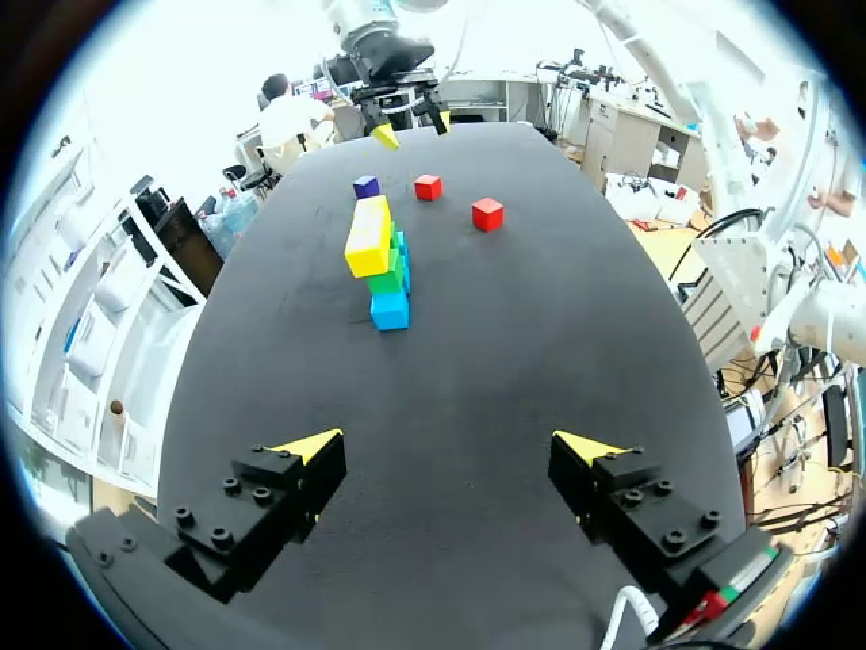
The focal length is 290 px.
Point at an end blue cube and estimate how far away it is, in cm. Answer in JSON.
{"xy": [389, 308], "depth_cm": 26.1}
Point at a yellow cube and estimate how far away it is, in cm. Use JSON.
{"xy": [368, 243], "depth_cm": 22.7}
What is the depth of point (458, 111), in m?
2.262
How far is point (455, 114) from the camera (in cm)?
229.0
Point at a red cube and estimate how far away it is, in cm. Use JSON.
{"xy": [489, 213], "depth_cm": 33.5}
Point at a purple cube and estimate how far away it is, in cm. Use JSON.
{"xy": [366, 186], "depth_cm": 41.4}
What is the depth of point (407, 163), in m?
0.514
